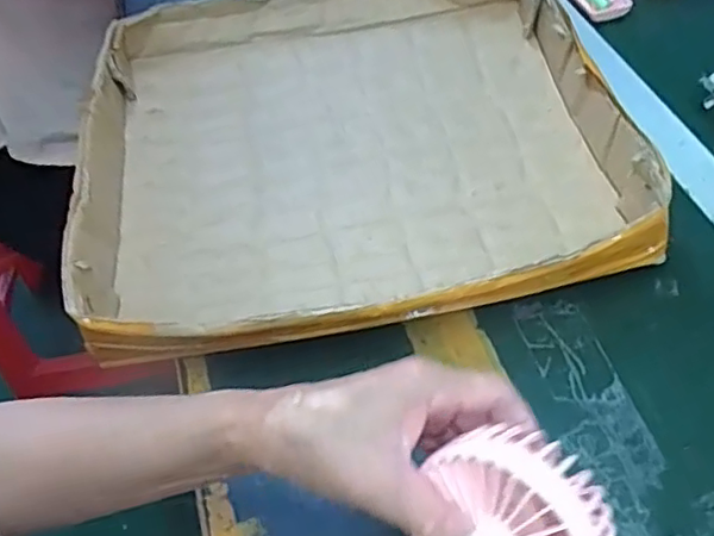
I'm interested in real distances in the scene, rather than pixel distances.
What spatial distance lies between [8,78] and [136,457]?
62.9 centimetres

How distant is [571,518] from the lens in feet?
0.92

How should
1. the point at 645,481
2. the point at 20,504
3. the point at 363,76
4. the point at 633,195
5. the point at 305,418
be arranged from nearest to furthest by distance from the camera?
the point at 305,418, the point at 20,504, the point at 645,481, the point at 633,195, the point at 363,76

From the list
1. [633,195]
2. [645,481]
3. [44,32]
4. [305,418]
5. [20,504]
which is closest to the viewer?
[305,418]

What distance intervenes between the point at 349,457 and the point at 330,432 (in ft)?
0.05

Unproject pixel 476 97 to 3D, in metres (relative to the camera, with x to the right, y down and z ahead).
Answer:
(0.108, -0.154, 0.646)

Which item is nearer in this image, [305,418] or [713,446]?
[305,418]

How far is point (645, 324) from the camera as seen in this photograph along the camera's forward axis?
485 millimetres

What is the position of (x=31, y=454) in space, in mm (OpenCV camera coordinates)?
(-157, 90, 349)

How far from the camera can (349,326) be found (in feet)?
1.55

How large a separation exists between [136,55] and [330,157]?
0.24 m

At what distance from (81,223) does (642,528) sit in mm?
410

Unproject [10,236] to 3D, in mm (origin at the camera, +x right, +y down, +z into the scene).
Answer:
(-466, -43, 972)

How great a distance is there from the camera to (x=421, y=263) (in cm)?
52.8

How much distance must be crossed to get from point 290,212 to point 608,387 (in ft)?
0.89

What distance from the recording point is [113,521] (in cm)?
121.1

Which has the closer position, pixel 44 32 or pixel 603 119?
pixel 603 119

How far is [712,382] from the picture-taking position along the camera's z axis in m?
0.45

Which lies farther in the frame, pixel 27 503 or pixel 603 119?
pixel 603 119

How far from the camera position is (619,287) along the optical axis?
1.645 feet

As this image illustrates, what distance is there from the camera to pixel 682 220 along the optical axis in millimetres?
528

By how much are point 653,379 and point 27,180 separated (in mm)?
733

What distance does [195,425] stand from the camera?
1.080 ft
